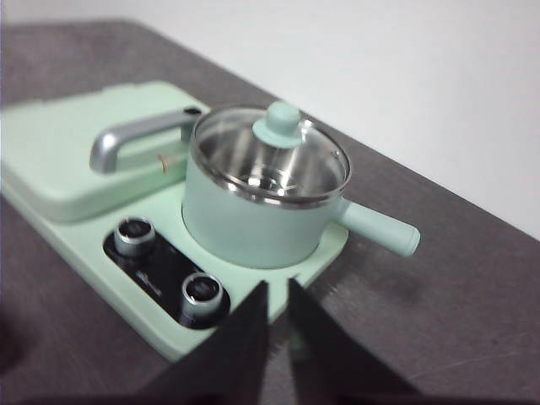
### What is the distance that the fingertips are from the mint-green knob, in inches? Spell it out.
Nine inches

